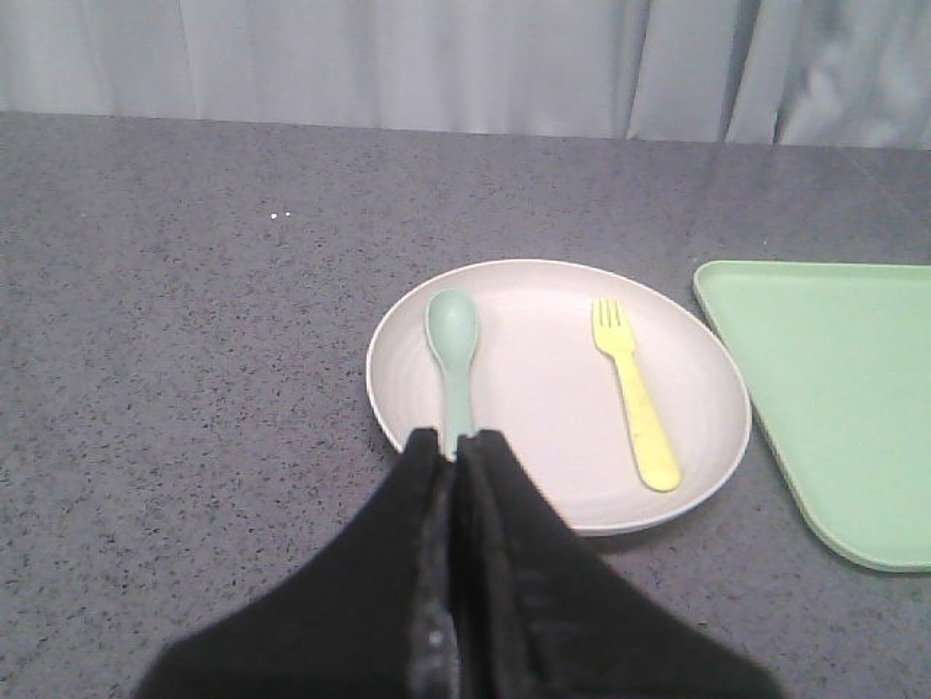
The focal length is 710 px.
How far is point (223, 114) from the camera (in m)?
0.730
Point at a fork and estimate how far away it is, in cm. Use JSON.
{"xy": [655, 455], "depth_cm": 39.9}
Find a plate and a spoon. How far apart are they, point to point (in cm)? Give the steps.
Plate: at (544, 389), depth ≈ 45.1 cm
Spoon: at (451, 321), depth ≈ 46.8 cm
Offset in the image plane ≈ 7.3 cm
Depth offset = 46.8 − 45.1 = 1.7 cm
Straight-line distance = √(offset in the image plane² + depth offset²) = √(7.3² + 1.7²) = 7.5 cm
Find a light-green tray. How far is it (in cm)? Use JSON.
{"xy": [829, 341], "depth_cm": 50.3}
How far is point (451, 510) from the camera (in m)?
0.106
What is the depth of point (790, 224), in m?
0.636
